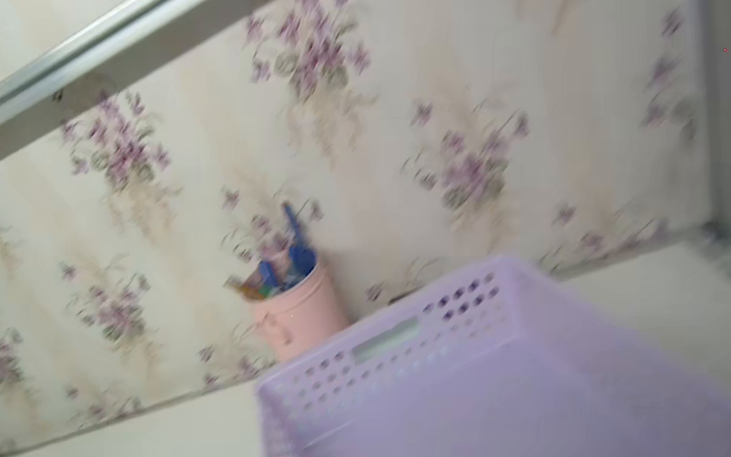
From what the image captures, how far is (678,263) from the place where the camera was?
524mm

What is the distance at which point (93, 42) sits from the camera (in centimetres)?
45.9

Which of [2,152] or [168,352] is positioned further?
[168,352]

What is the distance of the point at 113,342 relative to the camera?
0.62 meters

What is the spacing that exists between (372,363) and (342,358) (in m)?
0.03

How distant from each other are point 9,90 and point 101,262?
0.21 metres

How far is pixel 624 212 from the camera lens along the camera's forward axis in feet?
1.99

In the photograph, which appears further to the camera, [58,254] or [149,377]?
[149,377]

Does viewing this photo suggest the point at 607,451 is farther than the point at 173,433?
No

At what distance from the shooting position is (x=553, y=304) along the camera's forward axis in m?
0.42

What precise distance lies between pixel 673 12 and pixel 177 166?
50.3cm

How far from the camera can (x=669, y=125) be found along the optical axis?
22.60 inches

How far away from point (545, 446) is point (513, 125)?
0.31 metres

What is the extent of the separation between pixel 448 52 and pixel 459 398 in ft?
1.03

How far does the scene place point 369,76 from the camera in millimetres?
535

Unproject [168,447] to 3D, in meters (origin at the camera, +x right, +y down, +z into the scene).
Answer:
(-0.227, 0.235, 0.515)

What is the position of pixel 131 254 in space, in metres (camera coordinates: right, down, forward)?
(-0.299, 0.031, 0.580)

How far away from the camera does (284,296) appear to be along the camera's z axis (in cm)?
51.2

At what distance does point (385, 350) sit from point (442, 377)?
5.6 centimetres

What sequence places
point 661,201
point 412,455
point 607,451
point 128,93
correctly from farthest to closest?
point 661,201, point 128,93, point 412,455, point 607,451

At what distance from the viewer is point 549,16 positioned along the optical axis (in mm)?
527

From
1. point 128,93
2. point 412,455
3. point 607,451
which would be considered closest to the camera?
point 607,451

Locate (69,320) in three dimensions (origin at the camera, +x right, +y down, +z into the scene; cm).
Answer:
(-40.6, 11.7, 60.1)
